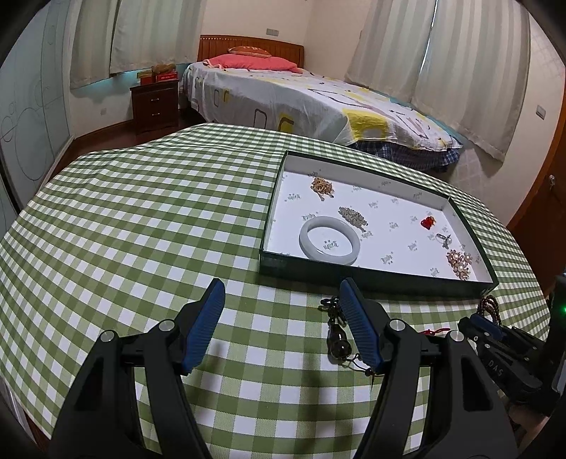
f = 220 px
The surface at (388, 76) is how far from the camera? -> 1421 millimeters
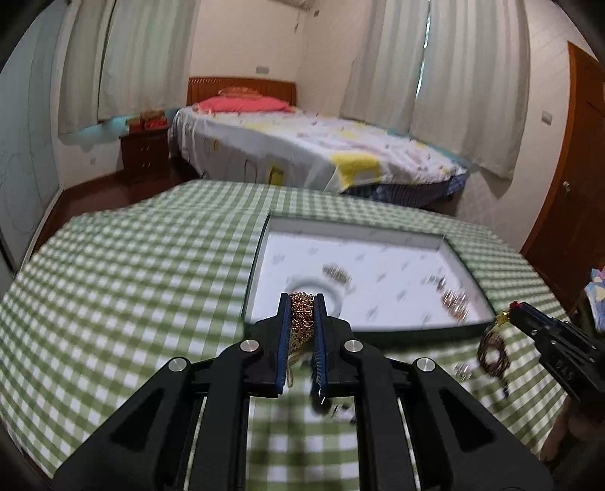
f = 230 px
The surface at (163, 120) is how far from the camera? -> 1574 millimeters
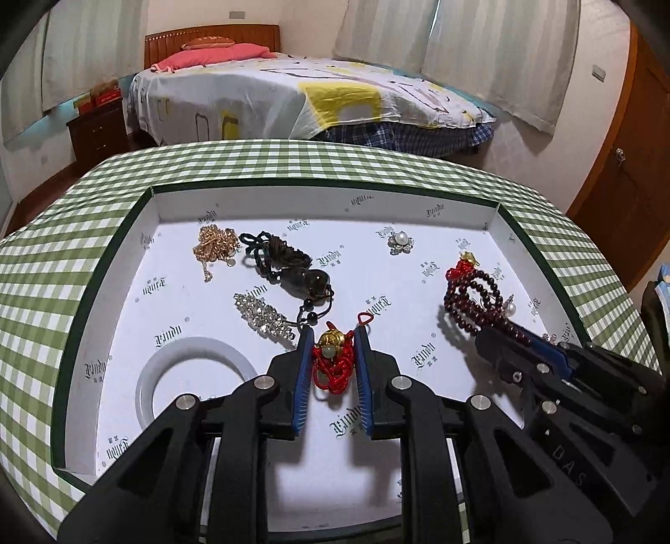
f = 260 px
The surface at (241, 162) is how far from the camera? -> 306 millimeters
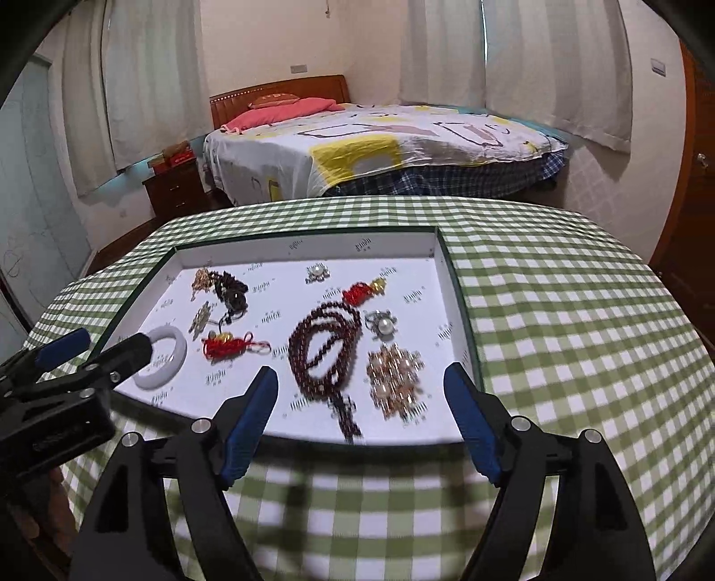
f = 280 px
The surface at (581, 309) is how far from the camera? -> 209 millimeters
